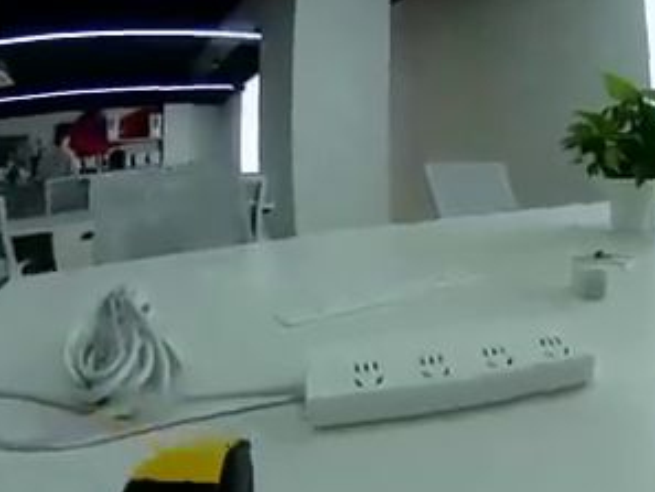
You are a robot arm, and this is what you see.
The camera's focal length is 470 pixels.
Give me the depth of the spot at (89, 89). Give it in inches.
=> 187.6 inches.
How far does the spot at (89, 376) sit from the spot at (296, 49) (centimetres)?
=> 277.7 centimetres.
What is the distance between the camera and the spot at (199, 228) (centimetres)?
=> 126.1 centimetres.
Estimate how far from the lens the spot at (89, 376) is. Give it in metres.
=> 0.309 metres.
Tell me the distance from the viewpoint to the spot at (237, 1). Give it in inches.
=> 153.8 inches.
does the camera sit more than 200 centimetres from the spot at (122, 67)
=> Yes.
